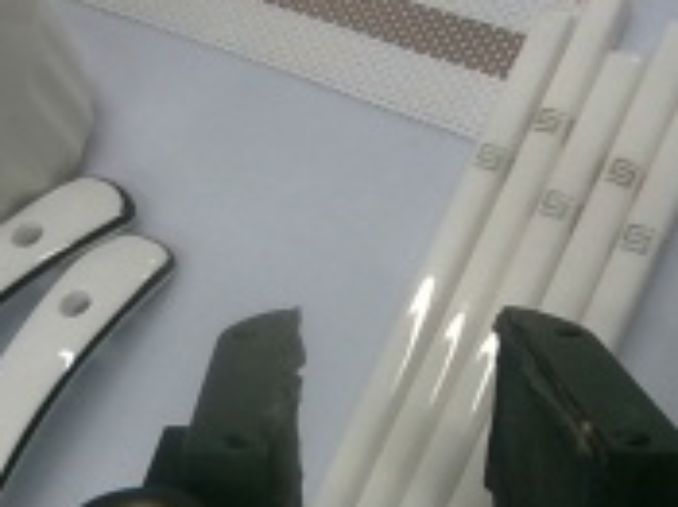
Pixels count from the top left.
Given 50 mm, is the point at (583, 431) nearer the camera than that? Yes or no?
no
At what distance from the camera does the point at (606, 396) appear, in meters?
roughly 0.078 m
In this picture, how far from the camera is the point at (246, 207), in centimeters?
roughly 16.9 cm
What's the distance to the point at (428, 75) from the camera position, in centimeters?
roughly 17.3 cm
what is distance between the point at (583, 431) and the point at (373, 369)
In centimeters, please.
roughly 7.2 cm
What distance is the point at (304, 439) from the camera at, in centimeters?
roughly 14.4 cm
